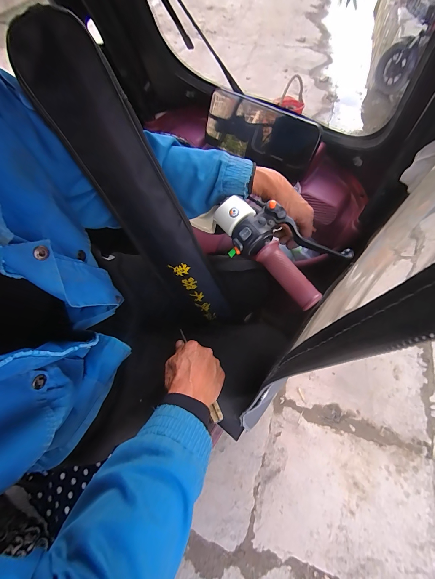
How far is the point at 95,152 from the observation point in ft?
1.080

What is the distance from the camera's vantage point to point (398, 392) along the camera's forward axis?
1180 millimetres

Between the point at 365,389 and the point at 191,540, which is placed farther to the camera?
the point at 365,389

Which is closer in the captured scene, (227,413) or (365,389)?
(227,413)

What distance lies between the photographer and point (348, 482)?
3.322ft

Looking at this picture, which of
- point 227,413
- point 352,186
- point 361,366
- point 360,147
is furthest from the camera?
point 361,366

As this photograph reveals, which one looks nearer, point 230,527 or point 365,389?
point 230,527

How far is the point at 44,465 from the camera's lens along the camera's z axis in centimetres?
42.5

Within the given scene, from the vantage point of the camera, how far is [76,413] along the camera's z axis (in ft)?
1.309

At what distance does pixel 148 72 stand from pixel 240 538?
1449 millimetres

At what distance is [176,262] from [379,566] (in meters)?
1.241

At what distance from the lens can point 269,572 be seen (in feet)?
2.918

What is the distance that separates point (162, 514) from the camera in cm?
26.9

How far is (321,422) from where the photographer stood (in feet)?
3.665

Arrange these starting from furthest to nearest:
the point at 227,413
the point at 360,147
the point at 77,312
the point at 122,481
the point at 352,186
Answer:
1. the point at 227,413
2. the point at 352,186
3. the point at 360,147
4. the point at 77,312
5. the point at 122,481

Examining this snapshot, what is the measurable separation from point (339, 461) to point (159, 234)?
114.3 cm

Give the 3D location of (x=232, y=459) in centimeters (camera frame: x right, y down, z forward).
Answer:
(5.8, 66.3, 104.2)

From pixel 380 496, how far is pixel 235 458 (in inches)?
21.70

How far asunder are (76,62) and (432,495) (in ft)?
5.112

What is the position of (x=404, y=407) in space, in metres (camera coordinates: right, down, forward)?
(0.801, 0.506, 1.141)

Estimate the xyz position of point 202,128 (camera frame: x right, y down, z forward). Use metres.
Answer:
(-0.043, -0.485, 0.810)

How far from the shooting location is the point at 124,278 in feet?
1.744

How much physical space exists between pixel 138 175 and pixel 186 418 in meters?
0.320
